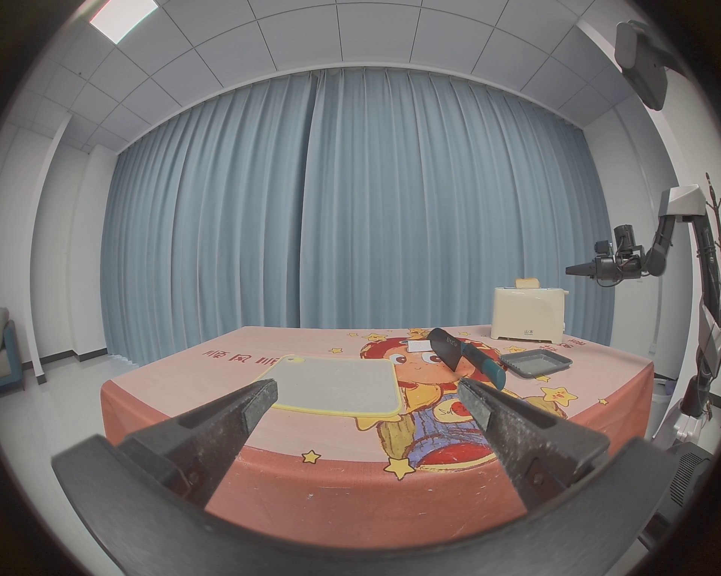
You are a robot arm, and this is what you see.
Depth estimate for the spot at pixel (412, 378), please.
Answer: Depth: 34.4 centimetres.
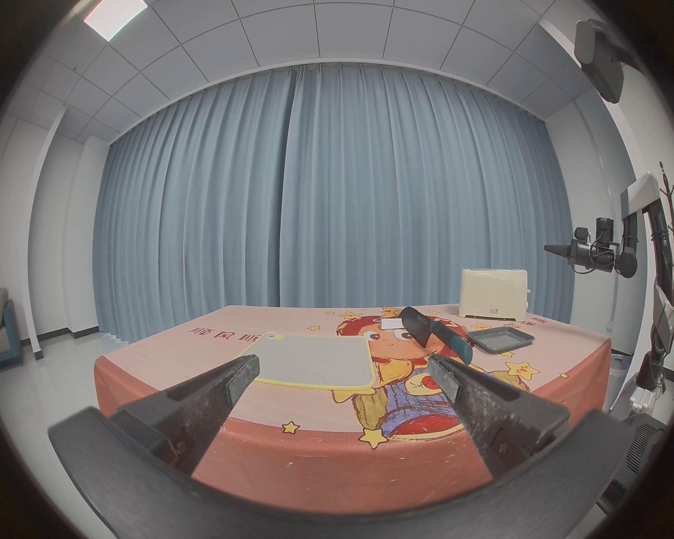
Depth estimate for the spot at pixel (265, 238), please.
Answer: Depth: 118.3 centimetres.
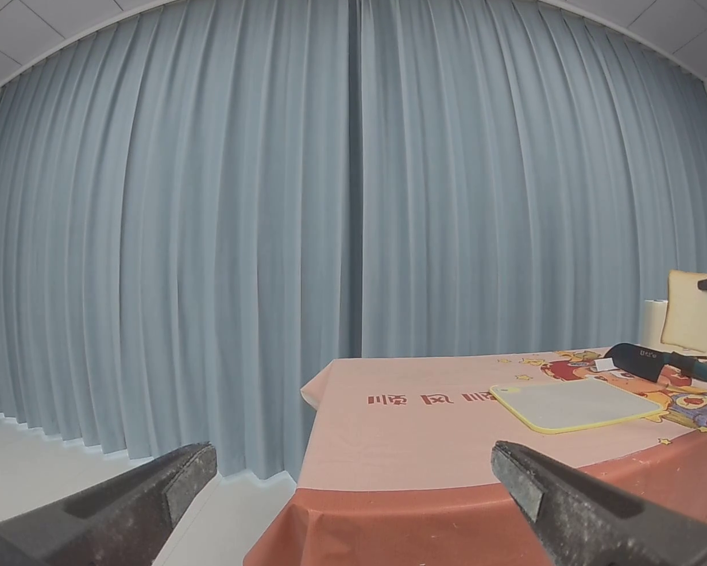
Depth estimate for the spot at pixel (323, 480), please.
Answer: Depth: 25.4 centimetres.
